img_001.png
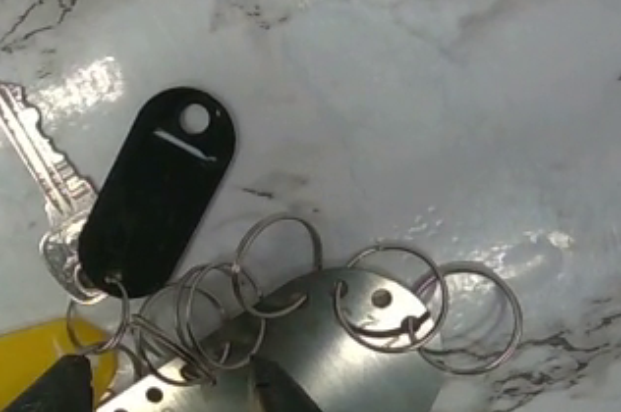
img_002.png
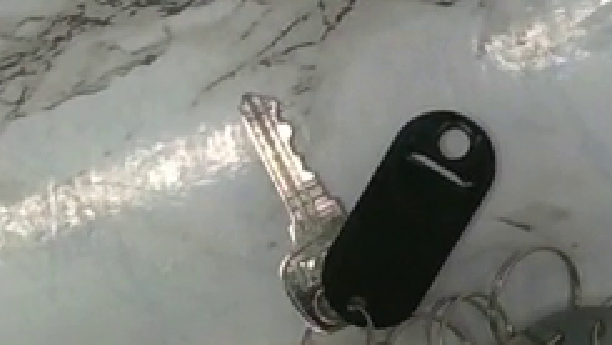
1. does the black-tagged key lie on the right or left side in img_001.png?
left
